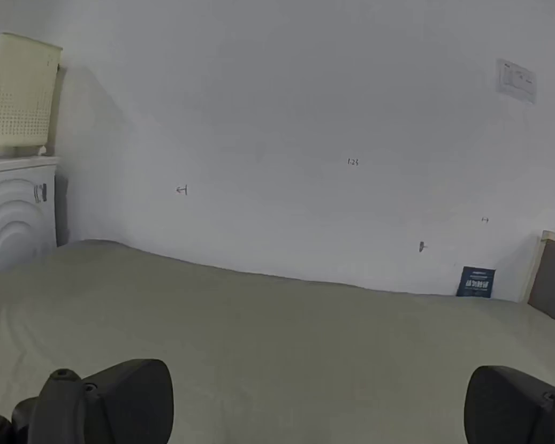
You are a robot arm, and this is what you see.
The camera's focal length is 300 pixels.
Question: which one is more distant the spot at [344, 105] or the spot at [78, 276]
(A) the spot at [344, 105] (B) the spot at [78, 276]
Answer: A

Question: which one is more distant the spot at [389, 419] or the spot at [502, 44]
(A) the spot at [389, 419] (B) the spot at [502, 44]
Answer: B

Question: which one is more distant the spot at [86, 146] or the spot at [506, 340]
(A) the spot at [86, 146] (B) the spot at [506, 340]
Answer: A

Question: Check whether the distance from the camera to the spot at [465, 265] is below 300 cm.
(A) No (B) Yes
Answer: B

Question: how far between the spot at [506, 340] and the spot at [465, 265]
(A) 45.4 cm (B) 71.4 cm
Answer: A

